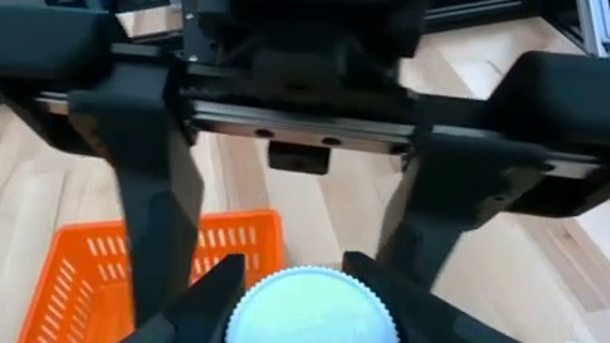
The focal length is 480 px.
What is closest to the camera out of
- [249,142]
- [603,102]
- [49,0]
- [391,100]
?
[603,102]

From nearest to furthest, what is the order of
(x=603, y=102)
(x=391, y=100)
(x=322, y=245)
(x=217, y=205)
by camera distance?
(x=603, y=102)
(x=391, y=100)
(x=322, y=245)
(x=217, y=205)

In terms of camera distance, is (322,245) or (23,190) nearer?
(322,245)

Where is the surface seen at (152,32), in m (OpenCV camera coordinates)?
(-0.197, -0.180, 0.613)

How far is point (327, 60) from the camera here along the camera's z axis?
13.0 centimetres

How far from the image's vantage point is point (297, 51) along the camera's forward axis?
0.429 ft

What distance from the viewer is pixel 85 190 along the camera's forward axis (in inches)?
16.43

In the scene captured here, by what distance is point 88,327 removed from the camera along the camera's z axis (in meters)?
0.311

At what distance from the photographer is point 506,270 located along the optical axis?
1.140 ft

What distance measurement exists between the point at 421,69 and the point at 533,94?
430mm

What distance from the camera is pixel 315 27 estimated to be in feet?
0.431

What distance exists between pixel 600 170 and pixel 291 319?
0.107 m

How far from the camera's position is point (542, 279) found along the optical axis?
0.342m

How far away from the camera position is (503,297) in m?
0.332

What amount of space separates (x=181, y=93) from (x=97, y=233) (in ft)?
0.696

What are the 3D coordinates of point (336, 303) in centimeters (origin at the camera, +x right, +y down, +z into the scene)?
(0.5, 2.0, 7.5)

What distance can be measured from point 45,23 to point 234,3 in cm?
5.2

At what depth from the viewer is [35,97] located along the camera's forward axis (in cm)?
14.3

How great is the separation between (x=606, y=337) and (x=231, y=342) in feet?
1.047

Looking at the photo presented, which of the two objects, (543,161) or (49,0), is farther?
(49,0)

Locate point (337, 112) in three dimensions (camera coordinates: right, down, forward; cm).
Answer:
(0.9, -1.7, 14.3)

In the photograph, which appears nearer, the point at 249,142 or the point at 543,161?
the point at 543,161
